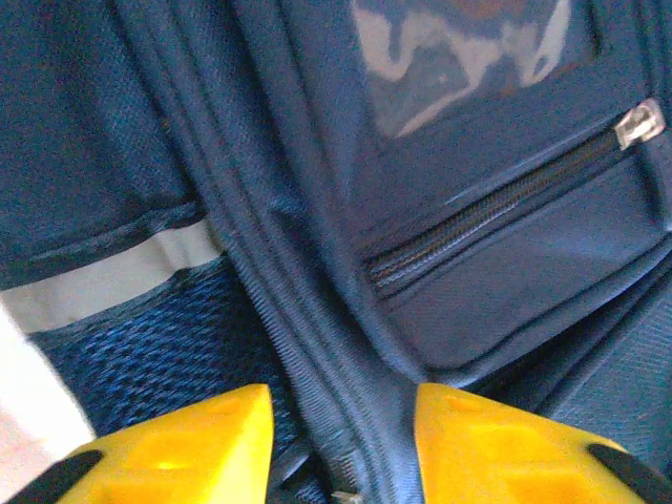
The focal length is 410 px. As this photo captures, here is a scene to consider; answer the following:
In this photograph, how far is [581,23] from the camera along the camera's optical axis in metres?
0.14

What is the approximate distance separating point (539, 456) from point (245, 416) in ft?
0.17

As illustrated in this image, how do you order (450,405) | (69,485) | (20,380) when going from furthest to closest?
(20,380), (450,405), (69,485)

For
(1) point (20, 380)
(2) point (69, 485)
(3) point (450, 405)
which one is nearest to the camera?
(2) point (69, 485)

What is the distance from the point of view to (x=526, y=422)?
2.79 inches

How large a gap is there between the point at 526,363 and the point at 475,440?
9.0cm

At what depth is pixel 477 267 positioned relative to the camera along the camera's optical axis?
0.414 feet

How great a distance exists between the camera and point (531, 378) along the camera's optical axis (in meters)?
0.14

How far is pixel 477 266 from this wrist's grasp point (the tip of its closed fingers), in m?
0.06

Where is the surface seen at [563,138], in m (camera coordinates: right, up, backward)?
(0.075, 0.038, -0.136)

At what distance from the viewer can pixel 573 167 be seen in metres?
0.14

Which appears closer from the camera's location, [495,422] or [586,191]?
[495,422]

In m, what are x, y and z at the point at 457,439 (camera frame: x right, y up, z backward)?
(0.020, -0.031, -0.067)

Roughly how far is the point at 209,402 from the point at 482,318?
0.09m

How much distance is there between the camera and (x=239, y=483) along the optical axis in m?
0.07

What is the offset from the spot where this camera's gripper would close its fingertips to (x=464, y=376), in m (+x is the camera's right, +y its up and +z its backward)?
(0.037, -0.003, -0.031)

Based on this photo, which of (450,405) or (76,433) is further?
(76,433)

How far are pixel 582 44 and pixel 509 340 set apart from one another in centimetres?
10.6

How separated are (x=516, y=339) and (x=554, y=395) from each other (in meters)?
0.03

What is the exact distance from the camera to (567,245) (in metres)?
0.14

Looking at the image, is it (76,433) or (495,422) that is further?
(76,433)

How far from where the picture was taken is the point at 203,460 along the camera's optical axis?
62 millimetres

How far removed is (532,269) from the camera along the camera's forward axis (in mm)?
136

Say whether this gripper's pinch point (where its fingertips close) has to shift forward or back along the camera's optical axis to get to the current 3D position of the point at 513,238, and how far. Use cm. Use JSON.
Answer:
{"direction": "forward", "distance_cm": 3.7}

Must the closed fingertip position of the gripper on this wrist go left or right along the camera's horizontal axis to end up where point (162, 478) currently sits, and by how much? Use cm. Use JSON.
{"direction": "left", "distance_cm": 2.7}

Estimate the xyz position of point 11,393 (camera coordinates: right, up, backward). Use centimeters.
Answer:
(-8.6, -3.7, -10.8)
